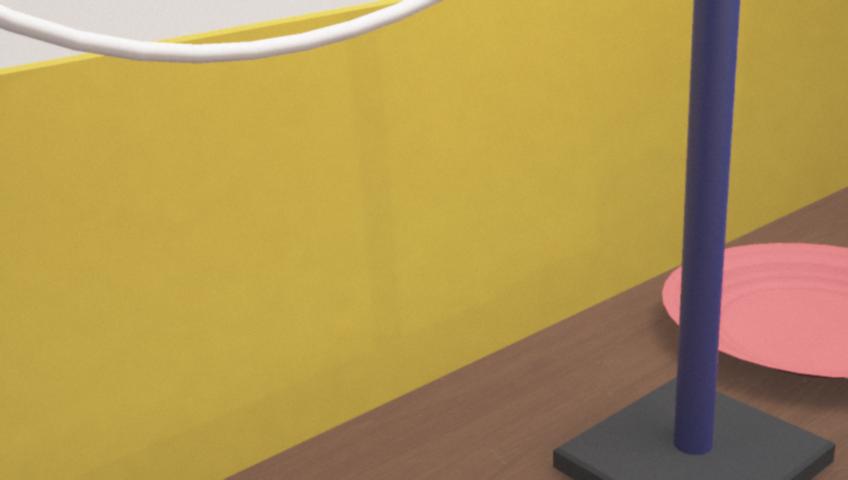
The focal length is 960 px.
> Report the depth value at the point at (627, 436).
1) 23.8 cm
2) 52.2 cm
2
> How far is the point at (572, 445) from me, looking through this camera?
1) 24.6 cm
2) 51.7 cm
2
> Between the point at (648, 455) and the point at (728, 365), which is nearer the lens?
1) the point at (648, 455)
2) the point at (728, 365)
1
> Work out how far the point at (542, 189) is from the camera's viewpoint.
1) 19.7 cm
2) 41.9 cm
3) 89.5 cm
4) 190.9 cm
3
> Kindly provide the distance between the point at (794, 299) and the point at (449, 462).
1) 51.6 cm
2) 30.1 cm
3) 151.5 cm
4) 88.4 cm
2
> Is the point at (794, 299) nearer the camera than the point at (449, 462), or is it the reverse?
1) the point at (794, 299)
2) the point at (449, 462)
2
